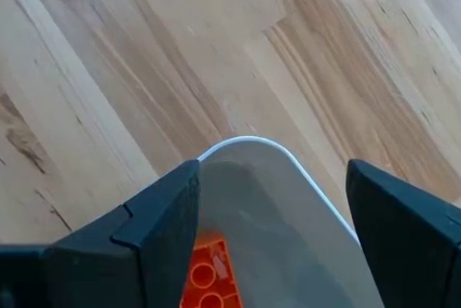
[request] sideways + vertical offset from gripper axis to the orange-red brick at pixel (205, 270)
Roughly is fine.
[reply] 32 mm left, 93 mm down
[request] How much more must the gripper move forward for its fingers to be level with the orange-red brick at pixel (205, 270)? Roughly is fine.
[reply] 55 mm
